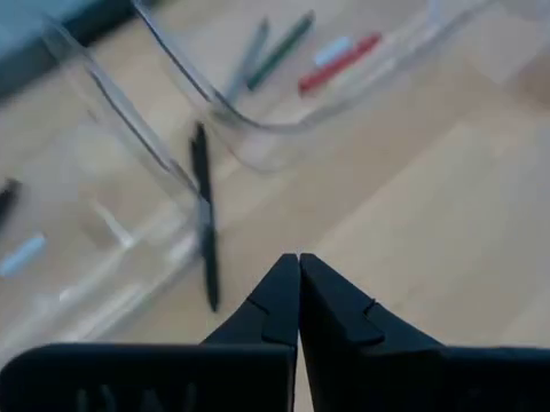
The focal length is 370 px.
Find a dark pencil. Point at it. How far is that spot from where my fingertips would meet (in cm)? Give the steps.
Where the fingertips would meet: pixel (299, 274), depth ≈ 11.0 cm
Dark pencil: pixel (198, 143), depth ≈ 29.5 cm
Ahead = object depth - fingertip depth = 29.5 - 11.0 = 18.5 cm
Right of the fingertips ≈ -6.2 cm
Down from the fingertips ≈ -7.2 cm
Total distance = √(ahead² + right² + down²) = √(18.5² + (-6.2)² + (-7.2)²) = 20.8 cm
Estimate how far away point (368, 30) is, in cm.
32.8
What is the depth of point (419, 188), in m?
0.299
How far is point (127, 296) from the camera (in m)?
0.267
